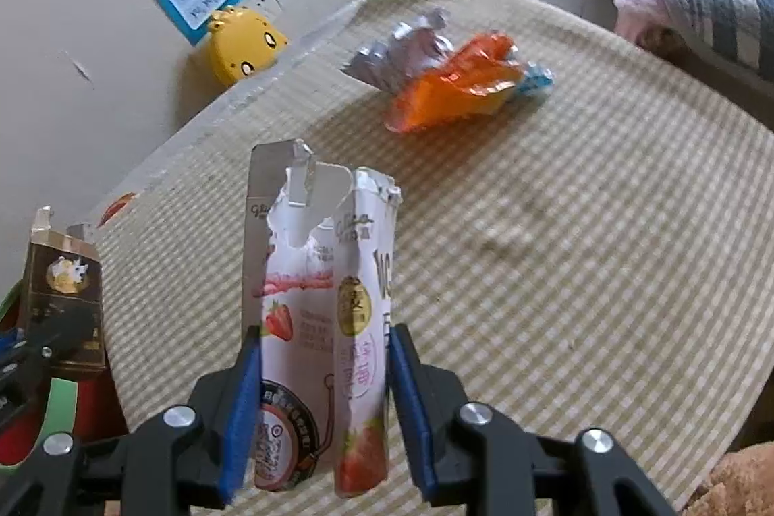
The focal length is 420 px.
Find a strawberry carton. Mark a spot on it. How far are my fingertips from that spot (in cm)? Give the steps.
Where the fingertips would meet: at (331, 346), depth ≈ 12.9 cm
Strawberry carton: at (317, 221), depth ≈ 12.1 cm
Ahead = object depth - fingertip depth = 12.1 - 12.9 = -0.8 cm
Right of the fingertips ≈ -0.4 cm
Down from the fingertips ≈ -4.0 cm
Distance = √(ahead² + right² + down²) = √((-0.8)² + (-0.4)² + (-4.0)²) = 4.1 cm
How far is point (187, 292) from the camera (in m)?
0.321
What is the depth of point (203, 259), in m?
0.333
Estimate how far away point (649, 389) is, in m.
0.159
